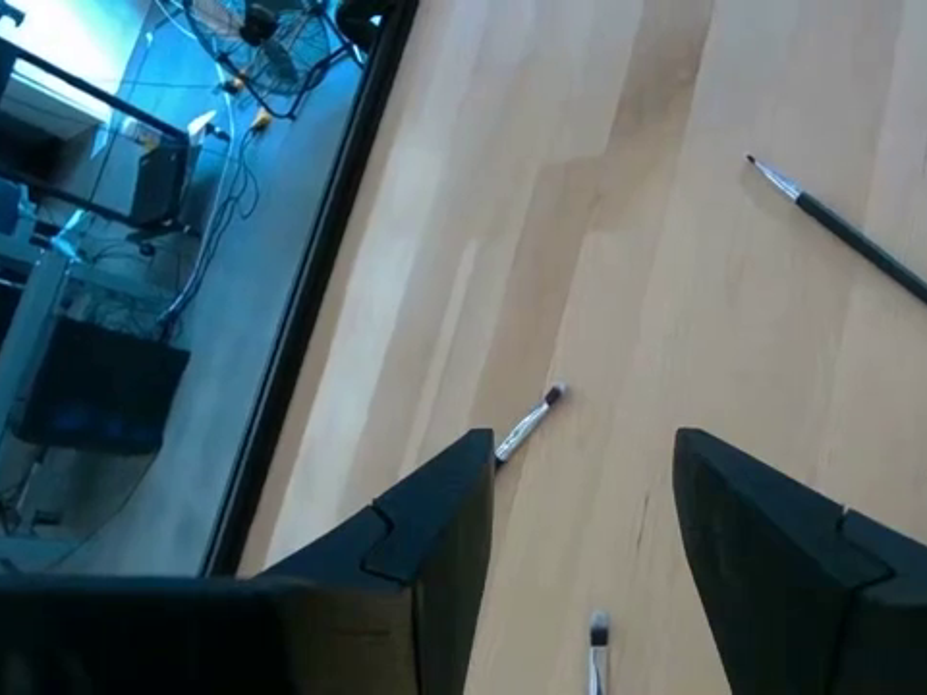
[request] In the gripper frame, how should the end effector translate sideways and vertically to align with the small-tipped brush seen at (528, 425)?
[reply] Left by 0.4cm, down by 9.3cm.
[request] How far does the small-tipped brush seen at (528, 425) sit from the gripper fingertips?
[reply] Around 22.0cm.
